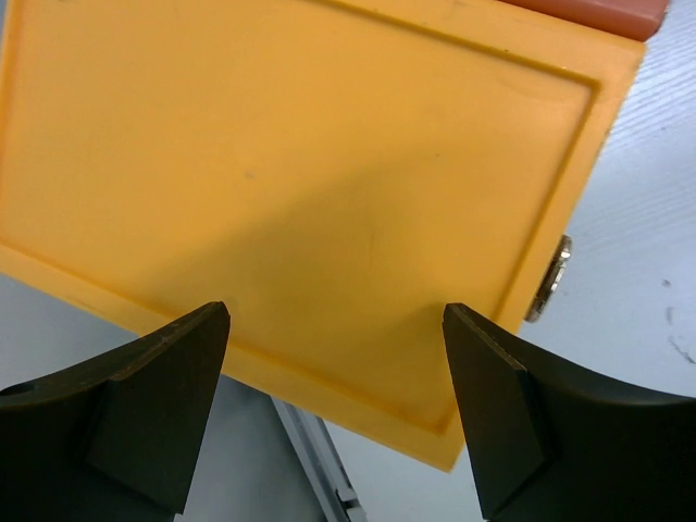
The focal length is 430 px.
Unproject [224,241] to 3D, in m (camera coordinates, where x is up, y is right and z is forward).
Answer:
(0.010, -0.049, 0.166)

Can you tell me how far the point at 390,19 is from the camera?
0.14m

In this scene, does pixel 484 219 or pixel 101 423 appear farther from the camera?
pixel 484 219

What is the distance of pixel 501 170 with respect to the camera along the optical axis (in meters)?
0.14

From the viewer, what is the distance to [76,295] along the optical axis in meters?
0.18

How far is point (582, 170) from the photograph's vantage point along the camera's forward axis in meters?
0.14

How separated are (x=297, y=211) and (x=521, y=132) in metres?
0.08

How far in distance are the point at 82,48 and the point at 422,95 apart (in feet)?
0.43

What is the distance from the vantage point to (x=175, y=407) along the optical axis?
0.11m

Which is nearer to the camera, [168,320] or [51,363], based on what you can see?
[168,320]

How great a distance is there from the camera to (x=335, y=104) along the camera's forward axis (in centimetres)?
15.0

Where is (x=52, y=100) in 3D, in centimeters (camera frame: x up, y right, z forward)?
(6.6, -11.9, 16.8)

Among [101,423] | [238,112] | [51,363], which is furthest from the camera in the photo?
[51,363]

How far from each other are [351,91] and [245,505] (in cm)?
39.3

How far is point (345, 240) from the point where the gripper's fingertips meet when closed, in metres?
0.03

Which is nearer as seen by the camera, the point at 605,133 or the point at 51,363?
the point at 605,133

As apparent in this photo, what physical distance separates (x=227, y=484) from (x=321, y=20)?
0.39 metres

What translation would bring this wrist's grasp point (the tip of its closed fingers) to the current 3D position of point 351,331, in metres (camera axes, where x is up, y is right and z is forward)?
(-0.008, 0.006, 0.013)

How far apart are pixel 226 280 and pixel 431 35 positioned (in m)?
0.12

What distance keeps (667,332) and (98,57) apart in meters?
0.35

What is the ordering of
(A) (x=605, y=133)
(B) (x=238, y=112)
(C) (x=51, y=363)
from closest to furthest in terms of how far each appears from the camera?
(A) (x=605, y=133) → (B) (x=238, y=112) → (C) (x=51, y=363)

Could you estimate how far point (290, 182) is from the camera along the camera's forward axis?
157 mm

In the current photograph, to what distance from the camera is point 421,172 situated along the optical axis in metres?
0.15

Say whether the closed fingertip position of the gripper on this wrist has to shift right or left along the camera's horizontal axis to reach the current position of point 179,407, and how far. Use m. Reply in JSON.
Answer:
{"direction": "left", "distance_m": 0.039}

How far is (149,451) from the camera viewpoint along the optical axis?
0.307 feet

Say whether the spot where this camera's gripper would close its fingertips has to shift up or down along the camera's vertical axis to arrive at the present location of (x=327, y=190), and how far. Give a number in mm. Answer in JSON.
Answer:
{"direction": "up", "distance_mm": 44}

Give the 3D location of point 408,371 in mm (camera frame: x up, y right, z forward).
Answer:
(-40, 22, 161)
